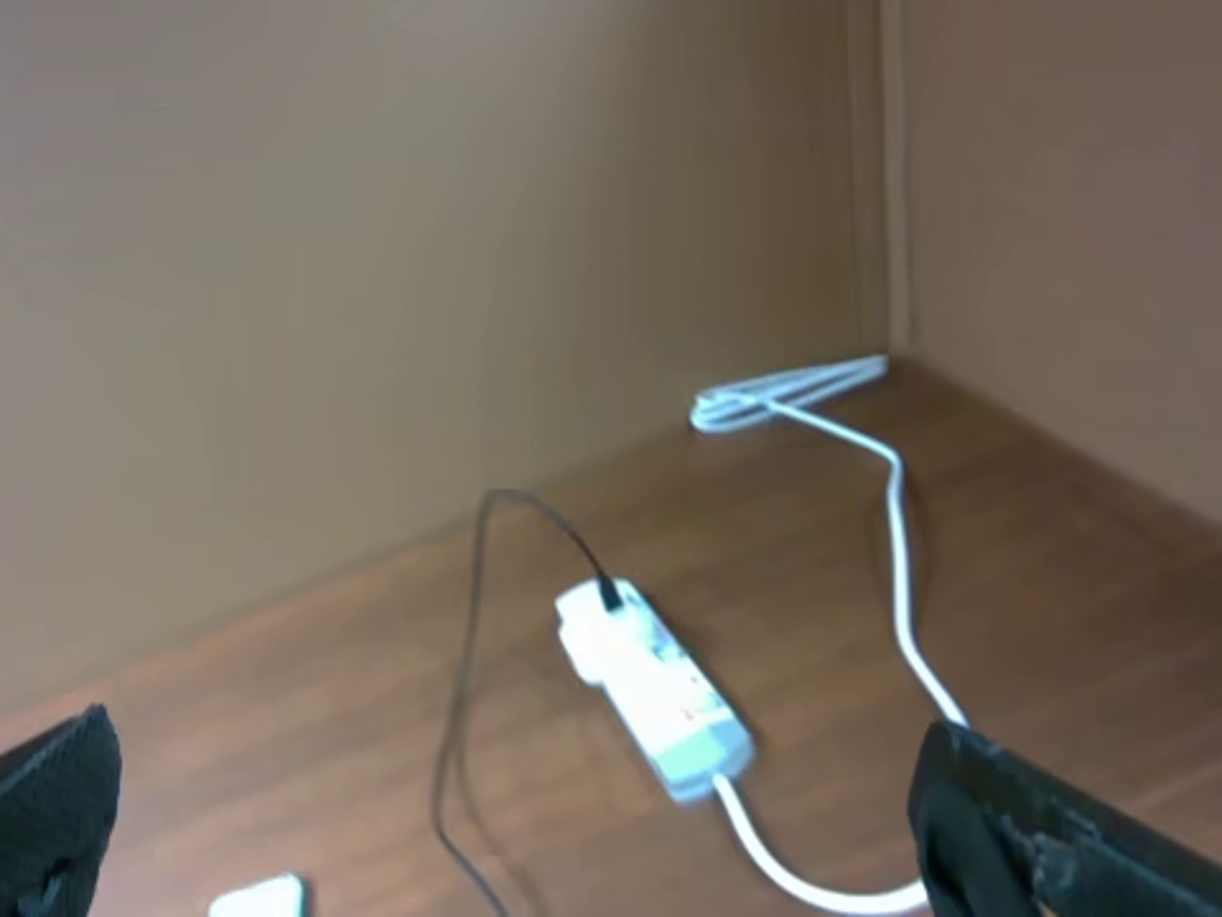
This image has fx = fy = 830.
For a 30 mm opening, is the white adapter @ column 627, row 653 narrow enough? no
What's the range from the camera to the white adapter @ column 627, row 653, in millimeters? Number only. 611
